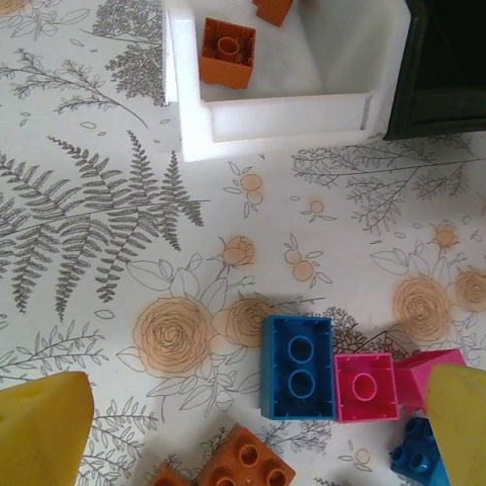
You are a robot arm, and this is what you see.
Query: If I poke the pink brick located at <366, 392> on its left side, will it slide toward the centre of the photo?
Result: no
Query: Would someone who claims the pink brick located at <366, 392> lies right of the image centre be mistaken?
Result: no
